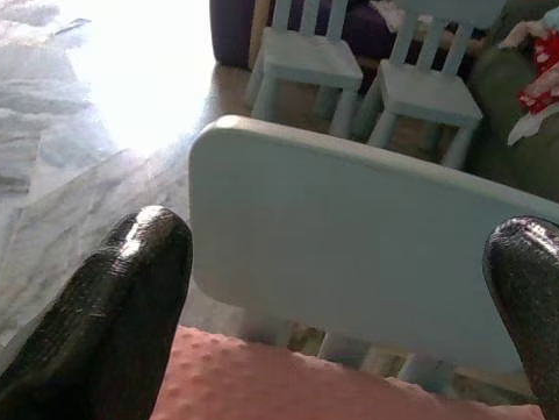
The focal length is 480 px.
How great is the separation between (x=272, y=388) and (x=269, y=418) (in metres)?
0.031

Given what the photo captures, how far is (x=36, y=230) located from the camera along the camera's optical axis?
1.079 metres

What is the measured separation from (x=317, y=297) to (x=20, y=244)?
848 mm

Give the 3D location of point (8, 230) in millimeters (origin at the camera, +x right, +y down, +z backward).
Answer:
(-588, 45, -1066)

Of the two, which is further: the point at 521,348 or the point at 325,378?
the point at 325,378

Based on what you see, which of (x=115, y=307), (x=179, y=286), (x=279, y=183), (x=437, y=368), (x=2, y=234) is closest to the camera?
(x=115, y=307)

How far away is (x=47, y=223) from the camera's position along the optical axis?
1101 millimetres

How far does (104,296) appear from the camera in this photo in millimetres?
69

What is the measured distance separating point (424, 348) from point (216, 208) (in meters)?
0.237

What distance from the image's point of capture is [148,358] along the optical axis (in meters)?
0.079

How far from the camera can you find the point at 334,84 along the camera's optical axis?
134.7 centimetres

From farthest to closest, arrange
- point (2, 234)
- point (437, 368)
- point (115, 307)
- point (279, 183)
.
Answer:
point (2, 234) > point (437, 368) > point (279, 183) > point (115, 307)

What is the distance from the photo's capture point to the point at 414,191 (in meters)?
0.362

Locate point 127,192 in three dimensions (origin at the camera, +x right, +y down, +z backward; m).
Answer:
(-0.384, -0.044, -1.221)

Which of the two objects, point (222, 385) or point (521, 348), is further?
point (222, 385)

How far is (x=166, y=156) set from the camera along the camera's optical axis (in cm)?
136.0

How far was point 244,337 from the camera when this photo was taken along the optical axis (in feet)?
1.588

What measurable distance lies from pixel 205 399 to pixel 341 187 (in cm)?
20.4

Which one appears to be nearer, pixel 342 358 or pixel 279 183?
pixel 279 183

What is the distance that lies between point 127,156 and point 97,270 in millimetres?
1322

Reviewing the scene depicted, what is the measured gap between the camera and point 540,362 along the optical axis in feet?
0.261

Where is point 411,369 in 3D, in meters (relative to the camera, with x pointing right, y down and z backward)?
(0.133, 0.161, -0.472)

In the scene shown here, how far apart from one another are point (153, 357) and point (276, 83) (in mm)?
1322
